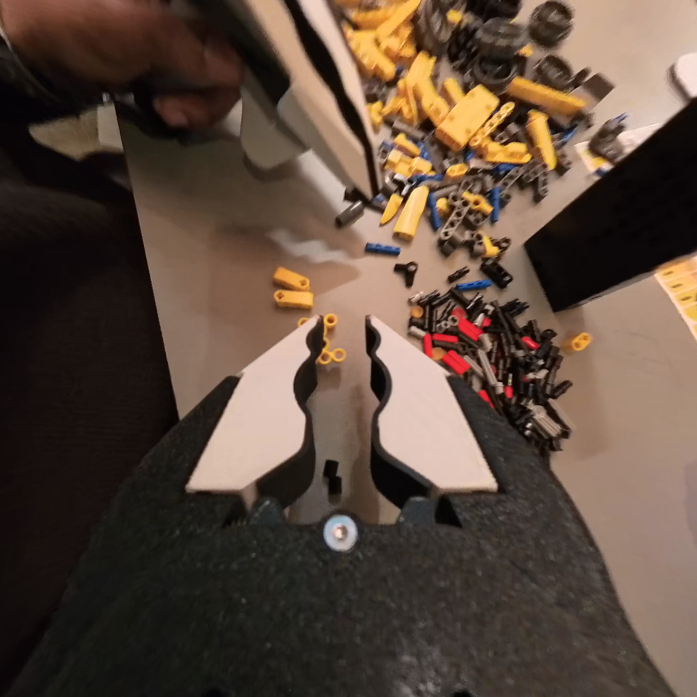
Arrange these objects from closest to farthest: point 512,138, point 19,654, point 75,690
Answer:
point 75,690 < point 19,654 < point 512,138

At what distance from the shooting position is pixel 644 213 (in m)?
0.14

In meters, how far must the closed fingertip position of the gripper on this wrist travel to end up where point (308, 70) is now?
0.12

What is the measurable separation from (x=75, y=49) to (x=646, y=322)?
1.239 feet

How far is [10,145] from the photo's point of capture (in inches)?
6.93

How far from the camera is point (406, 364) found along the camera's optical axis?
101mm

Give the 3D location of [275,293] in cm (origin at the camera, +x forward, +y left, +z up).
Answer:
(17.9, 4.5, 3.3)

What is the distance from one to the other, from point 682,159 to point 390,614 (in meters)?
0.20

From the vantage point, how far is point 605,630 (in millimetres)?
44

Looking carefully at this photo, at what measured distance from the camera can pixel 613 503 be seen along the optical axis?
178 mm

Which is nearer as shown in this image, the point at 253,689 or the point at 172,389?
the point at 253,689

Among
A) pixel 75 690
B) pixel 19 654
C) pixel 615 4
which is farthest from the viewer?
pixel 615 4

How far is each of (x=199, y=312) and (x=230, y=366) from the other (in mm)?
40

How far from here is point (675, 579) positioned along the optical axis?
17.1 centimetres

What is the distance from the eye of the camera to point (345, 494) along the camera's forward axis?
16.4 cm

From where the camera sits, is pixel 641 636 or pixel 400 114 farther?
pixel 400 114

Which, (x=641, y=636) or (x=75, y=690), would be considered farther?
(x=641, y=636)

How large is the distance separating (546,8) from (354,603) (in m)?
0.45

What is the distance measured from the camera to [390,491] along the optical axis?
0.07 meters

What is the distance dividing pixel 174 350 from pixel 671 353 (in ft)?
1.09

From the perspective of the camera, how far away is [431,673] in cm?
3.8

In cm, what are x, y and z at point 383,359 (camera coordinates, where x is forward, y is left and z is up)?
(10.4, -1.3, -0.4)

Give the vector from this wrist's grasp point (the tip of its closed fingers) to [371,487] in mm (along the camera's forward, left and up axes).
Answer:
(14, -13, -93)

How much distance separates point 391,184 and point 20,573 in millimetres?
283

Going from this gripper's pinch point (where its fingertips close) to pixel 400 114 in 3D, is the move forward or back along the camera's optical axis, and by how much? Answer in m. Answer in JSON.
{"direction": "forward", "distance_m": 0.079}

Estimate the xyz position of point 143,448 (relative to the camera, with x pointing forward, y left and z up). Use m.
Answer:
(0.168, 0.118, -0.058)

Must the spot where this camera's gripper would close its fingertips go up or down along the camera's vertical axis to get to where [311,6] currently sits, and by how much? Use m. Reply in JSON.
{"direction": "up", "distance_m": 0.151}
